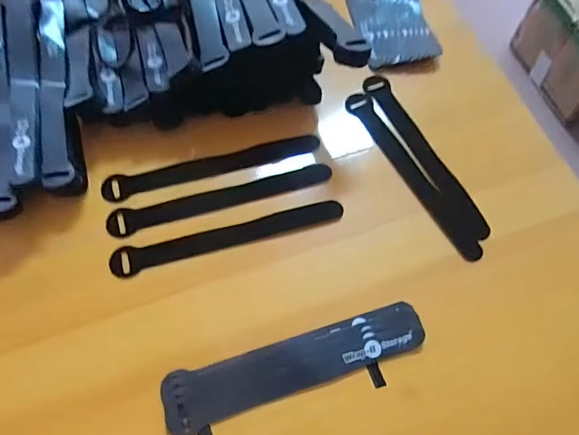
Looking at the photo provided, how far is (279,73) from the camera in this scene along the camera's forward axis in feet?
1.396

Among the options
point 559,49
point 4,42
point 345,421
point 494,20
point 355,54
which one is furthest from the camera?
point 494,20

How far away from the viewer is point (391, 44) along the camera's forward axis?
18.83 inches

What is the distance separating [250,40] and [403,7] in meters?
0.223

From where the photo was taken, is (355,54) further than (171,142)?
No

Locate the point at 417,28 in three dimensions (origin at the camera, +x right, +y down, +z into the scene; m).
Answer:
(0.138, -0.199, 0.492)

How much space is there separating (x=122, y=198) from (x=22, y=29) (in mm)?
170

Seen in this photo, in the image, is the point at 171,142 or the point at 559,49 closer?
the point at 171,142

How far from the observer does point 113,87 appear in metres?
0.406

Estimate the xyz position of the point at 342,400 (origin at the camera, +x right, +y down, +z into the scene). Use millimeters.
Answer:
(39, 137, 311)

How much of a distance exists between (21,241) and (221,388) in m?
0.209

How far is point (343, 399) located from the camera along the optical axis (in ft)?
1.022

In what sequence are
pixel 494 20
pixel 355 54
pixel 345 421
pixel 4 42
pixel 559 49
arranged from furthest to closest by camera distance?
pixel 494 20 > pixel 559 49 > pixel 4 42 > pixel 355 54 > pixel 345 421

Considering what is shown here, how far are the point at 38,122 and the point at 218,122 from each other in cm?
15.1

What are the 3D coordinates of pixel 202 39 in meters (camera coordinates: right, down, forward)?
(-0.073, -0.147, 0.390)

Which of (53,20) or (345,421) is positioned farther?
(53,20)

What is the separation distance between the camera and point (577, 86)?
104.3cm

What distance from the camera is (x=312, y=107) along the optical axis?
1.407 feet

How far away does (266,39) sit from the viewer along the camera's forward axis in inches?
14.75

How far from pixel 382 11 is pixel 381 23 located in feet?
0.054

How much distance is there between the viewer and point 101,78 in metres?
0.408

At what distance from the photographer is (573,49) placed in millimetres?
1035

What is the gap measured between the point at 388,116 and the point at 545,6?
908 millimetres
